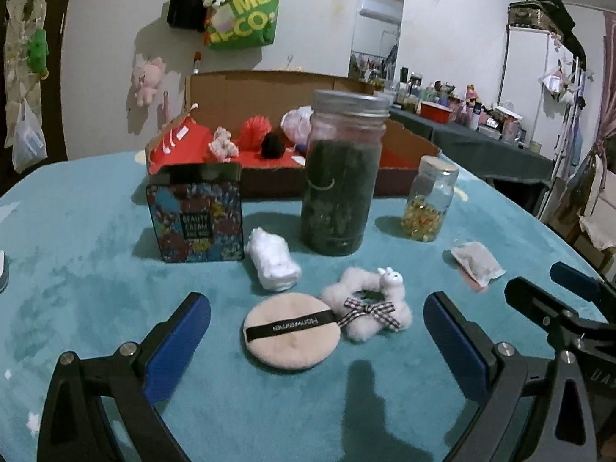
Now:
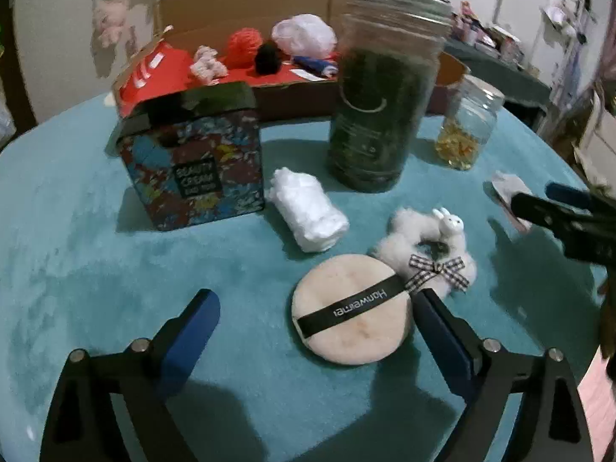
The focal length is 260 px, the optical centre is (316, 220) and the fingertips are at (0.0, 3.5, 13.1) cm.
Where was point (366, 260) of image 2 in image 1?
[308, 298]
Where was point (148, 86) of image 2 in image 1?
[173, 154]
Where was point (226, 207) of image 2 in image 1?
[215, 252]
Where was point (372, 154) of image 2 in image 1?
[328, 223]
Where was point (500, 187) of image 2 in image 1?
[457, 252]
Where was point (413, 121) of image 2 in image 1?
[360, 196]
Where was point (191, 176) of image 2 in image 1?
[192, 223]
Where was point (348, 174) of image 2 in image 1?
[314, 240]
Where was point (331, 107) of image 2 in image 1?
[304, 187]
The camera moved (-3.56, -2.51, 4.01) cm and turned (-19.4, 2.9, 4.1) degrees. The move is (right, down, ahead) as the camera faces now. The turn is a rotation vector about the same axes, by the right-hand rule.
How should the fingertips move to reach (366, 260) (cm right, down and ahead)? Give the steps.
In image 1: (308, 298)
Lens distortion: small
Corrected for the turn = (308, 298) rotated by (19.4, -2.9, -4.1) degrees = (298, 209)
Parallax in x = 298 - 366 = -68 px
Pixels from centre = 298 - 316 = -18 px
Depth = (focal length × move right - pixels from centre × move ahead) / parallax = (260 × (-3.56) - (-18) × 4.01) / (-68) = (-925.6 - (-72.18)) / (-68) = -853.42 / (-68) = 12.6 cm
Right of the camera = (x - centre x) × depth / focal length = (366 - 316) × 12.6 / 260 = 2.4 cm
Down from the camera = (y - centre y) × depth / focal length = (260 - 220) × 12.6 / 260 = 1.9 cm
From the fingertips = (right, down, depth) - fingertips = (2.4, 1.9, 12.6) - (0.0, 3.5, 13.1) = (2.4, -1.6, -0.5) cm
Between the fingers? maybe
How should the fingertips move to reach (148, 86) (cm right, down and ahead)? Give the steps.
In image 1: (173, 154)
Lens distortion: too large to triangulate
Estimated depth ≈ 20.7 cm
Right of the camera ≈ -17.9 cm
Down from the camera ≈ -14.2 cm
From the fingertips = (right, down, depth) - fingertips = (-17.9, -14.2, 20.7) - (0.0, 3.5, 13.1) = (-17.9, -17.7, 7.6) cm
Between the fingers? no
